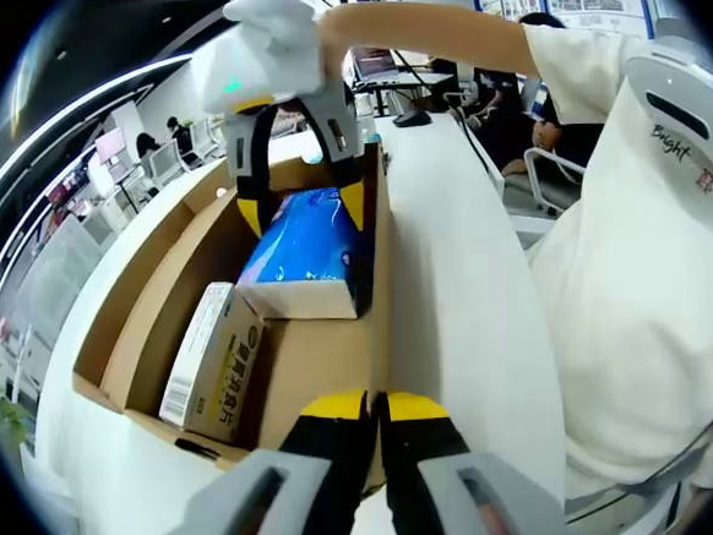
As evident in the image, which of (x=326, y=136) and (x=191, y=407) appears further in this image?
(x=326, y=136)

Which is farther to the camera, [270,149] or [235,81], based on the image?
[270,149]

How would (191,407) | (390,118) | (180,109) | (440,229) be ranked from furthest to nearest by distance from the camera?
1. (180,109)
2. (390,118)
3. (440,229)
4. (191,407)

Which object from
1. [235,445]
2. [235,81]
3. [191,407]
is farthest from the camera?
[235,445]

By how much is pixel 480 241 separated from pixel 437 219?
0.200 feet

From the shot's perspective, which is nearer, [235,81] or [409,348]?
[235,81]

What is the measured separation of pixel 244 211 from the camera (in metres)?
0.22

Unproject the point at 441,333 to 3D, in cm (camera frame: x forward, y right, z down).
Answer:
(19.3, 6.8, 5.3)

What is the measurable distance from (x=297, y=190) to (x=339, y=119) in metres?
0.15

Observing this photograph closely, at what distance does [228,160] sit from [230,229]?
2.81 inches

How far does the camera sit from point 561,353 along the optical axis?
15.0 centimetres

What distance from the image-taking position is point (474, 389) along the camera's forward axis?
0.507 feet

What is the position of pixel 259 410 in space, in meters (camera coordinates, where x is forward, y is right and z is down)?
(0.172, -0.080, 0.113)

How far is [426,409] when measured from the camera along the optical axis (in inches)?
3.19

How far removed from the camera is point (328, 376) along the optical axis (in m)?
0.18

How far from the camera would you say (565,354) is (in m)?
0.15

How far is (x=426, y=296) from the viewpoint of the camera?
221 millimetres

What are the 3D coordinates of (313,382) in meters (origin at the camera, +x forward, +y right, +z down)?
(0.183, -0.034, 0.088)

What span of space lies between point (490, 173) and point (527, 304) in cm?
30.3

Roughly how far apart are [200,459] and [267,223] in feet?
0.76

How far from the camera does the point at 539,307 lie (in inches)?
7.25

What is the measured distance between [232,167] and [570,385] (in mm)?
333

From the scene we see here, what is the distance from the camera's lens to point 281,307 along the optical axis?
0.21 meters
